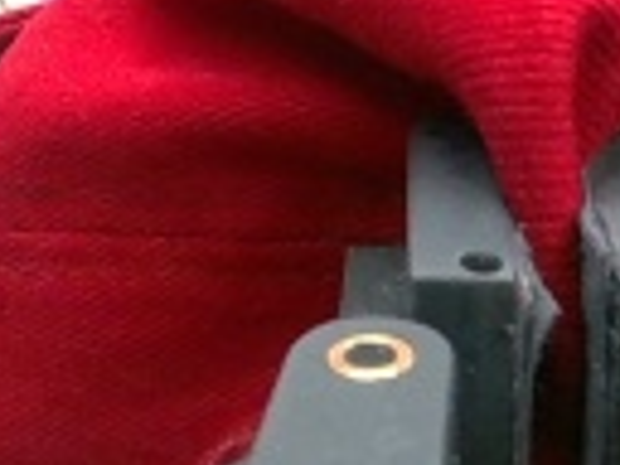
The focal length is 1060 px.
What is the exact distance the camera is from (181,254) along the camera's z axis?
0.115 meters

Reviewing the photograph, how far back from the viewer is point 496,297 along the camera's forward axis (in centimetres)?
8.0

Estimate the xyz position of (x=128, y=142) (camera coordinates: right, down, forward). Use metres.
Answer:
(-0.019, -0.010, 0.112)

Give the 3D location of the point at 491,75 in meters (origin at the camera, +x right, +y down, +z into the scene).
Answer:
(0.016, -0.014, 0.091)

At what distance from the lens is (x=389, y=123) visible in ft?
0.373

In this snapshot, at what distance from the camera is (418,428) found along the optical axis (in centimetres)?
6.8

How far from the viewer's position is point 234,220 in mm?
116

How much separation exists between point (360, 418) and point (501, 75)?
0.117ft

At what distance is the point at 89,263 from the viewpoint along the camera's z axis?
0.114 metres

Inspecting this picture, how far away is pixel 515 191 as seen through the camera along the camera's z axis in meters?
0.091

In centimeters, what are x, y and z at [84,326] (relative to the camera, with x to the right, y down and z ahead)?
(-2.3, 1.0, 11.5)

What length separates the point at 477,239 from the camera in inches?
3.36

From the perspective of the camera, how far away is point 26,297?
115 mm
